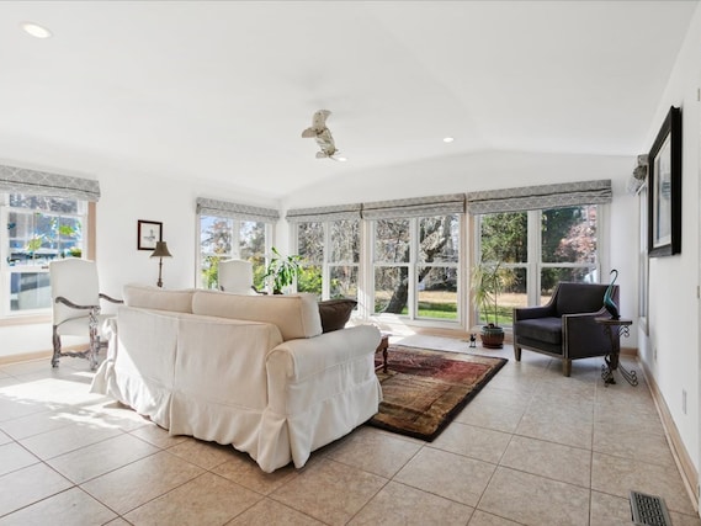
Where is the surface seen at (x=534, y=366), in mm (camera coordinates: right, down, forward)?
(1900, 1069, 3967)

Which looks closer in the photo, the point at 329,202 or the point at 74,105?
the point at 74,105

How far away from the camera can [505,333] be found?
5.21 metres

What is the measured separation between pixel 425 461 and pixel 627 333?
10.6ft

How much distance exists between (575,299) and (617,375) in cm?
87

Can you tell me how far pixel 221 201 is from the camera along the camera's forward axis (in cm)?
625

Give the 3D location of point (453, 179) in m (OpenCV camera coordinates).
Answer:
(1.49, -1.20, 5.56)

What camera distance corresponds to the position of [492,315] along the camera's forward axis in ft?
17.6

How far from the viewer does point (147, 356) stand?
2754 mm

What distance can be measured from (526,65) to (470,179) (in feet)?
9.05

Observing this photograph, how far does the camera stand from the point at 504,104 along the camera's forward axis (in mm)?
3485

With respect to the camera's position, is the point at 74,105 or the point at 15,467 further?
the point at 74,105

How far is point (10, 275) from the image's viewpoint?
433 cm

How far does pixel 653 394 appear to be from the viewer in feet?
9.88

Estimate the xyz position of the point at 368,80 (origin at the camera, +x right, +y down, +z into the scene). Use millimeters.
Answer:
(161, -1548, 3311)

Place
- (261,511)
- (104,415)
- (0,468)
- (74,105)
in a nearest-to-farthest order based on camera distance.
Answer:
(261,511) < (0,468) < (104,415) < (74,105)

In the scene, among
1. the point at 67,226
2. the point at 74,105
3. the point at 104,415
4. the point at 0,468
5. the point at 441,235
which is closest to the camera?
the point at 0,468

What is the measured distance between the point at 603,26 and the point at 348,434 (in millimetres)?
2822

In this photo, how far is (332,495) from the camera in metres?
1.84

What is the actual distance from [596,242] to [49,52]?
558 centimetres

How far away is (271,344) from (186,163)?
4.03 metres

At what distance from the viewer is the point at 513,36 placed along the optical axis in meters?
2.38
